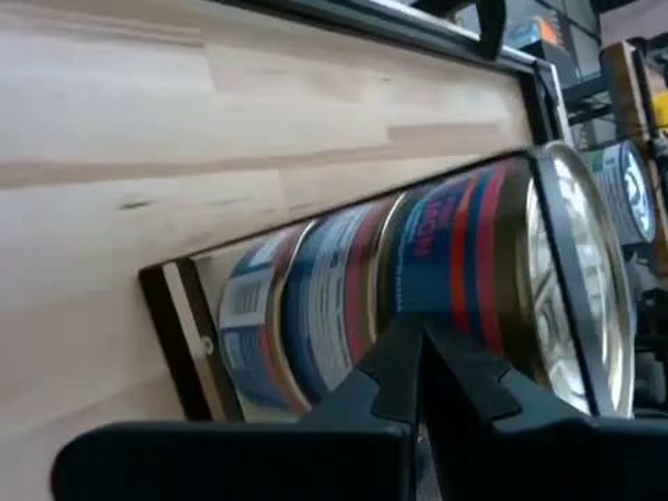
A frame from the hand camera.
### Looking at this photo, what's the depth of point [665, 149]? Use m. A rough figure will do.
Roughly 1.46 m from the viewpoint.

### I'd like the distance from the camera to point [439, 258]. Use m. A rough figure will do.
Point [439, 258] sits about 0.11 m away.

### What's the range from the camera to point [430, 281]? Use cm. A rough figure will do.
Roughly 11 cm from the viewpoint.

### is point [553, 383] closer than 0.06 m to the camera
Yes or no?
No

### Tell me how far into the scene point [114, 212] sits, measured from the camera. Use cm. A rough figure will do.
The camera is 20 cm from point [114, 212].

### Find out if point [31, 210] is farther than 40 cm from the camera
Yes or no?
No

